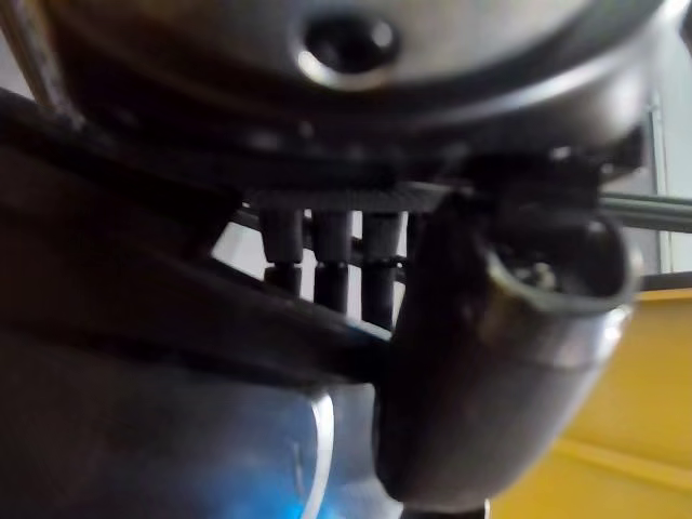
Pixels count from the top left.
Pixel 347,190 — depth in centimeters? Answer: 5.7 centimetres.
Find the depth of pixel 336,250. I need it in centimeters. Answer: 13.7 centimetres.
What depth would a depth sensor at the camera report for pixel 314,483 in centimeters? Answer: 7.4 centimetres.
